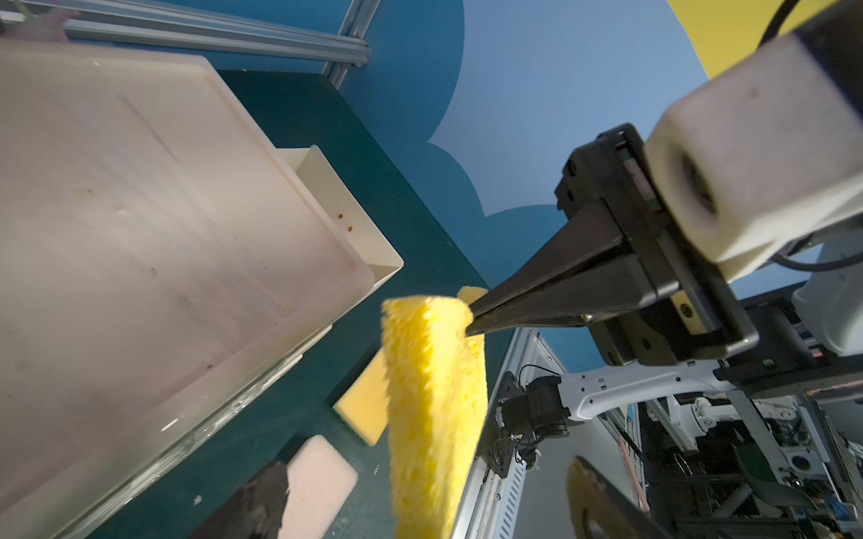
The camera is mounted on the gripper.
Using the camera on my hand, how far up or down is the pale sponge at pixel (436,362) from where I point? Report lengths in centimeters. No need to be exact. 3 centimeters up
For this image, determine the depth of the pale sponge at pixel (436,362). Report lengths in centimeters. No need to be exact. 9 centimeters
